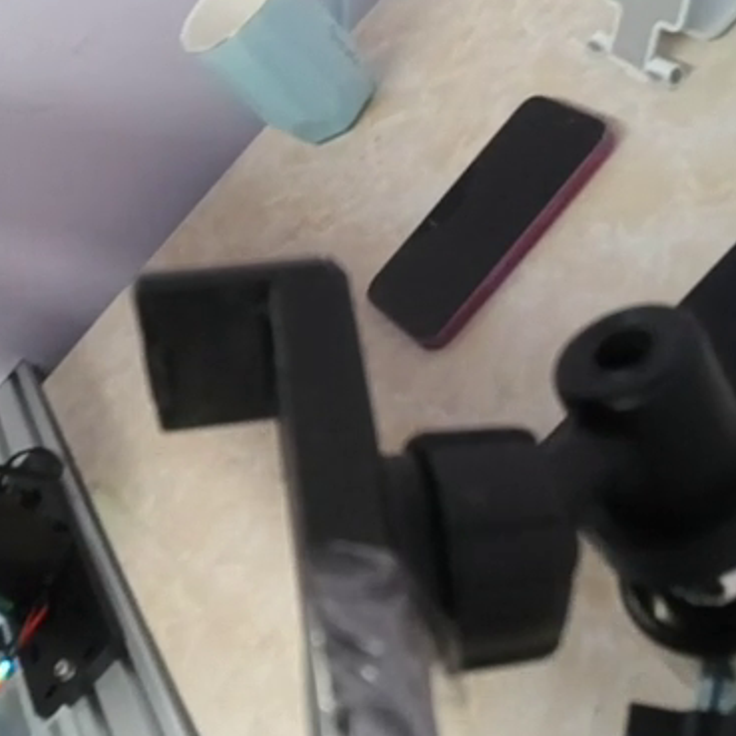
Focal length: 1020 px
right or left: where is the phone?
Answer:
right
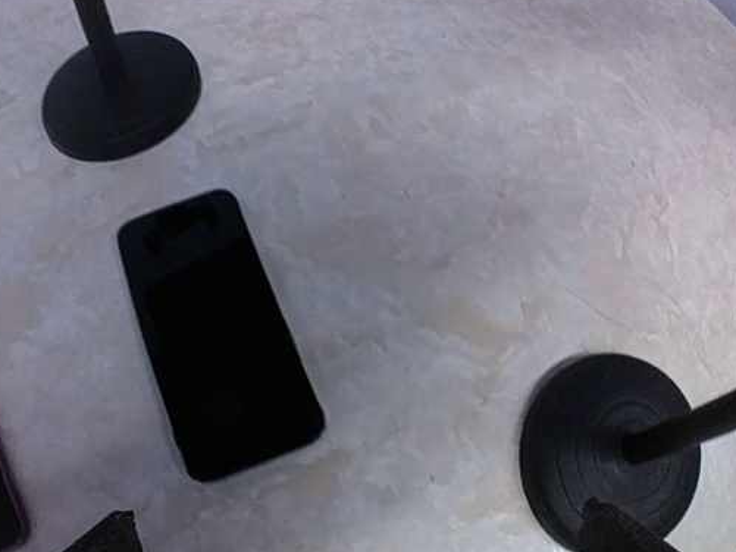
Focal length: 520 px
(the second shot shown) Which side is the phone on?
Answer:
left
